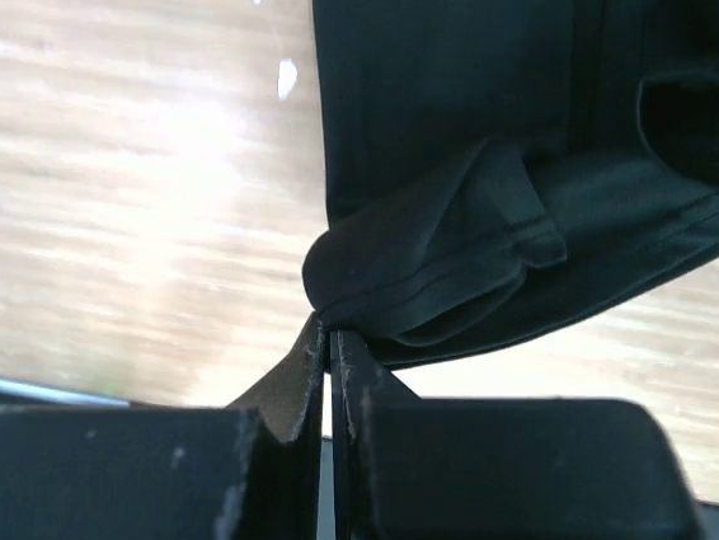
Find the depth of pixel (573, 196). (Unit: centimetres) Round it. 18 cm
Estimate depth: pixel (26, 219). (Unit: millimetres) 285 mm
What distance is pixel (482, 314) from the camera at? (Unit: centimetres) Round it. 16 cm
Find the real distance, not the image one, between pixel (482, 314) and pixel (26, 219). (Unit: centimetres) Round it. 27 cm
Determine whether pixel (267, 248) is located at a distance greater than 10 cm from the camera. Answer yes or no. yes
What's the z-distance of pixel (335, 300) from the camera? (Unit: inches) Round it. 6 in
